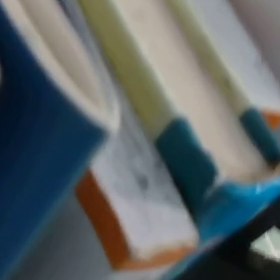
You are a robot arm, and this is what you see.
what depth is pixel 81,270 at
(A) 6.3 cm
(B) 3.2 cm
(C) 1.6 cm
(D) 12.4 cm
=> D
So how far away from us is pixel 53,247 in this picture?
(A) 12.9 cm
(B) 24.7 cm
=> A
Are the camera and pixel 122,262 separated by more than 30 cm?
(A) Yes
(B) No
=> B
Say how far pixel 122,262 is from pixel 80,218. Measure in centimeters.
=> 1.3 cm.
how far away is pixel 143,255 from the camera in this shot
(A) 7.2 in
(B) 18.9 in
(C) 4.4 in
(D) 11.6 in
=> C
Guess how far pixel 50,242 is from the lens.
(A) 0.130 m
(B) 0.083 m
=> A
